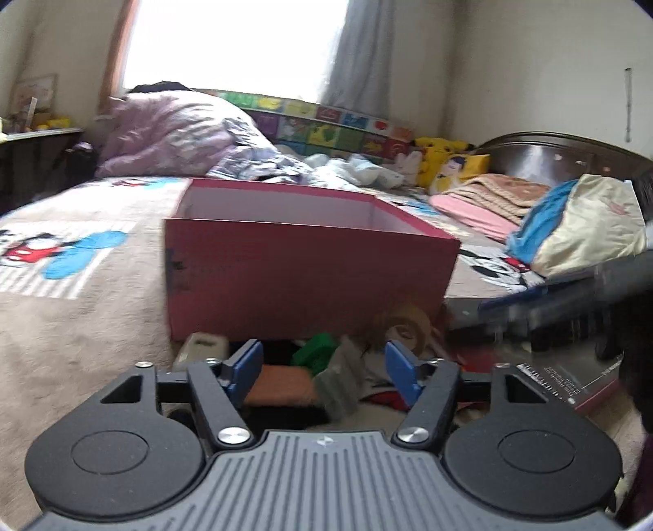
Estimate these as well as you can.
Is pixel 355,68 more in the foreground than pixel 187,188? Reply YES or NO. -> NO
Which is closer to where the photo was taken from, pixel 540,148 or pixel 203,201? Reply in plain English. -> Between pixel 540,148 and pixel 203,201, the lens is nearest to pixel 203,201.
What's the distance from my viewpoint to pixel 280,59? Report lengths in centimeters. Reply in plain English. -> From where the picture was taken, pixel 280,59 is about 144.1cm away.
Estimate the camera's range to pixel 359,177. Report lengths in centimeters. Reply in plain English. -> In this image, the depth of pixel 359,177 is roughly 142.9cm.
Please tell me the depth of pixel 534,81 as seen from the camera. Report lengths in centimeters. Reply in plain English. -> The z-distance from the camera to pixel 534,81 is 113.3cm.
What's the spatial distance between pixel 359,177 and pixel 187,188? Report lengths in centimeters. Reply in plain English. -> distance from pixel 359,177 to pixel 187,188 is roughly 120.5cm
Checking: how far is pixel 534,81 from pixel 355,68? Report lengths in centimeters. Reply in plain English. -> A straight line from pixel 534,81 to pixel 355,68 would be 104.8cm long.
